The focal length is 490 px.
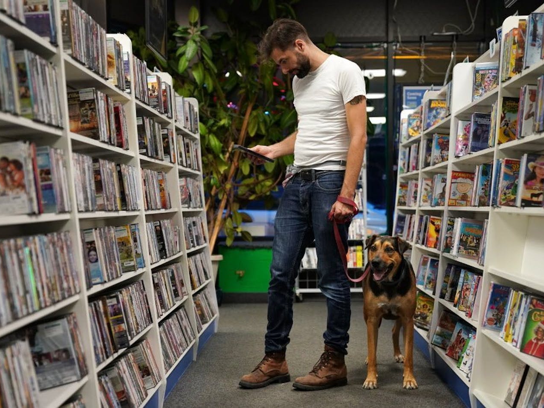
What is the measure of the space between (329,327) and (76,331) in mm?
1338

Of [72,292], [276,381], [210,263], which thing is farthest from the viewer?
[210,263]

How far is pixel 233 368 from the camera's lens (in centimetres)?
289

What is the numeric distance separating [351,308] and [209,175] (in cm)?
190

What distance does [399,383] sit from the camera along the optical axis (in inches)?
103

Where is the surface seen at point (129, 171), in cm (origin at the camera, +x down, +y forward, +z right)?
(-15, 222, -64)

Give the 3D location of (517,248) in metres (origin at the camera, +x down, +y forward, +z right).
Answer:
(0.19, 2.10, 1.06)

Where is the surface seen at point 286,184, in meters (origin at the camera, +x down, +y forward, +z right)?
(-0.10, 2.64, 0.08)

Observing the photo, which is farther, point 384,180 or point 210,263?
point 384,180

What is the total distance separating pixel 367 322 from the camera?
8.79 ft

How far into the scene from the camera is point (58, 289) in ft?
4.79

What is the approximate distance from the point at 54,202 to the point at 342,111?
1.47 m

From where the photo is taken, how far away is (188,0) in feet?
17.0

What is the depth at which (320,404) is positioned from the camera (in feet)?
7.59

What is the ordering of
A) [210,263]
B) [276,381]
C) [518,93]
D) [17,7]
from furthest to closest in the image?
[210,263]
[276,381]
[518,93]
[17,7]

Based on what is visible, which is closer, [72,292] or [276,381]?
[72,292]

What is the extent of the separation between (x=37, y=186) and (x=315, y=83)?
4.96ft

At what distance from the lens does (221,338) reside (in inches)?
143

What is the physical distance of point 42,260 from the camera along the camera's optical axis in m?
1.39

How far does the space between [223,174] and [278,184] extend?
0.61 meters

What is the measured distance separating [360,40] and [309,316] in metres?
3.06

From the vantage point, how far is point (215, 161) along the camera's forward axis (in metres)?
4.80
